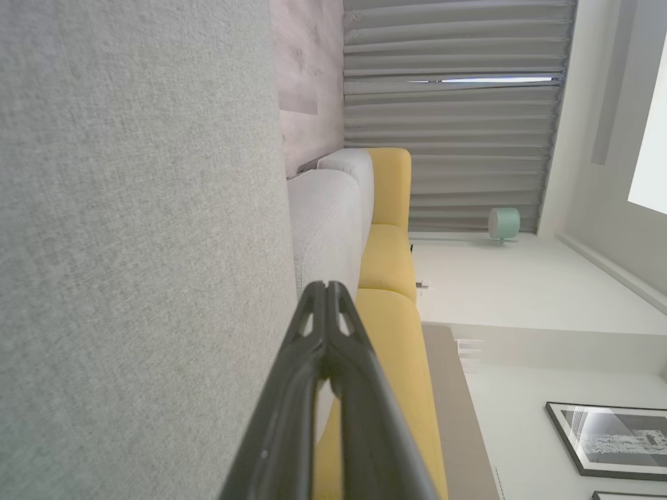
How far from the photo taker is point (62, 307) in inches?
4.52

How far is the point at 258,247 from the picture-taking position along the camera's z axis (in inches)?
11.39

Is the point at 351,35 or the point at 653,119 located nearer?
the point at 653,119

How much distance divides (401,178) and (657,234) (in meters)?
1.810

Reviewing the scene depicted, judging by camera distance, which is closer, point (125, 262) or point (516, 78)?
point (125, 262)

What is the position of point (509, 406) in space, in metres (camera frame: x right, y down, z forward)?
(0.915, 0.815, 1.731)

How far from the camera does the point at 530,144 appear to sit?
334.3 centimetres

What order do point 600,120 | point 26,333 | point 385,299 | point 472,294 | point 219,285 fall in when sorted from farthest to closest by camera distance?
point 600,120 → point 472,294 → point 385,299 → point 219,285 → point 26,333

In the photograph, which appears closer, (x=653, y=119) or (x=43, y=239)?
(x=43, y=239)

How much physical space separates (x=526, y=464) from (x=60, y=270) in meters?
1.853

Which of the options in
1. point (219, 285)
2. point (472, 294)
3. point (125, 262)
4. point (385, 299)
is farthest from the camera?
point (472, 294)

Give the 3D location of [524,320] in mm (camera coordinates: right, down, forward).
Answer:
(1128, 418, 2006)

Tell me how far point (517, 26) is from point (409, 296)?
2849 mm

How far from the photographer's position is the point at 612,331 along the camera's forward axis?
1870mm

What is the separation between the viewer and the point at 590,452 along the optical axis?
144.3cm

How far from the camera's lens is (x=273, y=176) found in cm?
33.8

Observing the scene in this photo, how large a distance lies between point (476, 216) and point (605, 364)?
197.9 centimetres

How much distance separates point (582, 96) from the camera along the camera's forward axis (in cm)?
308.1

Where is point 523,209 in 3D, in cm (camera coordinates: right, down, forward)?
(196.1, -41.9, 355.3)

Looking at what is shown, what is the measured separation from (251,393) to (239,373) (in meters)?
0.035

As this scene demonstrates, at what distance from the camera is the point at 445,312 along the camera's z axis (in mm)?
2116

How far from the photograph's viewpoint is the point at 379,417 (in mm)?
61

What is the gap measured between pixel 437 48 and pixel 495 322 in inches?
101.84
